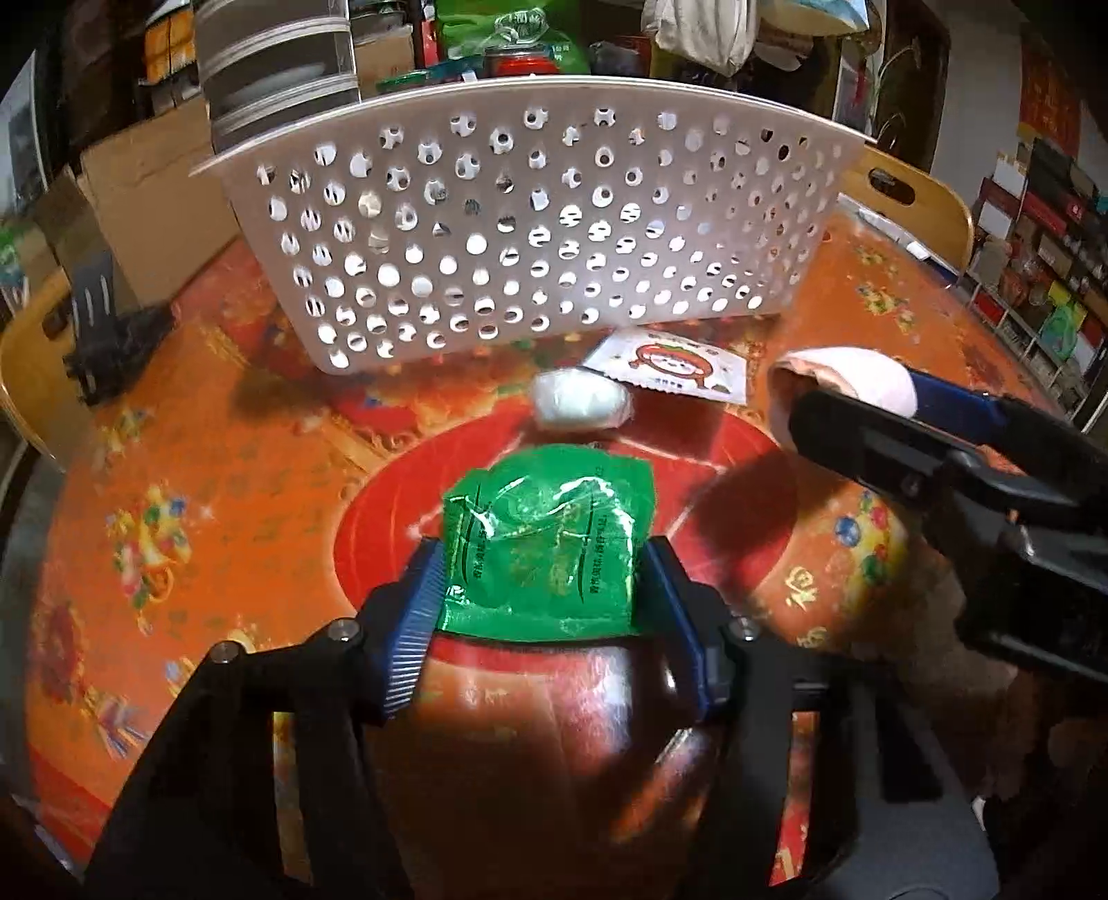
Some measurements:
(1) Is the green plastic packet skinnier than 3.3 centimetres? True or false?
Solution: False
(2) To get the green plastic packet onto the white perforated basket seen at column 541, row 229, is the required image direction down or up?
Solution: Up
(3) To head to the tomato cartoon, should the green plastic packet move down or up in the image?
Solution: Up
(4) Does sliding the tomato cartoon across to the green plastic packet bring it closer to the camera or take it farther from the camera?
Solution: Closer
